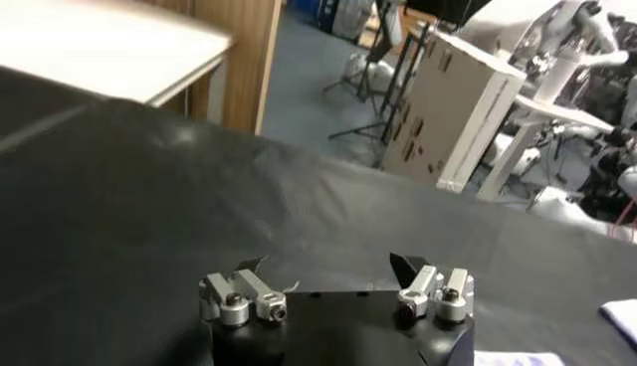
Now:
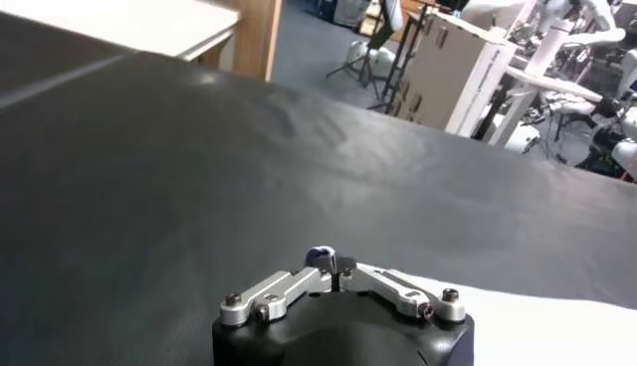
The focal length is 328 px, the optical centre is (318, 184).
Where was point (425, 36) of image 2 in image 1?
[427, 57]
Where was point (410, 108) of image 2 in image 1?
[411, 132]
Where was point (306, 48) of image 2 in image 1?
[303, 60]
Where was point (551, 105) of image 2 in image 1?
[555, 129]
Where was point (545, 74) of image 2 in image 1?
[554, 102]
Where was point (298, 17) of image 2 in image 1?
[296, 28]
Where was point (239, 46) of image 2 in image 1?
[231, 70]
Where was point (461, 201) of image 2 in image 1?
[492, 311]
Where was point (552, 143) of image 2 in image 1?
[552, 162]
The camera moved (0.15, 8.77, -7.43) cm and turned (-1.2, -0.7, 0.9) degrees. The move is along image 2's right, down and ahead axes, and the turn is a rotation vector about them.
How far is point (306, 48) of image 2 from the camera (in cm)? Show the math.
Match in image 1: (303, 60)
Lens distortion: small
Corrected for the turn = (303, 60) rotated by (1.2, 0.7, -0.9) degrees = (305, 52)
Parallax in y = 52 − 48 = 4 px, too small to triangulate
Depth ≈ 397.1 cm
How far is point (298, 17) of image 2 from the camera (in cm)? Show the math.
Match in image 1: (296, 28)
Lens distortion: small
Corrected for the turn = (296, 28) rotated by (1.2, 0.7, -0.9) degrees = (297, 20)
Parallax in y = 20 − 17 = 3 px, too small to triangulate
Depth ≈ 542.0 cm
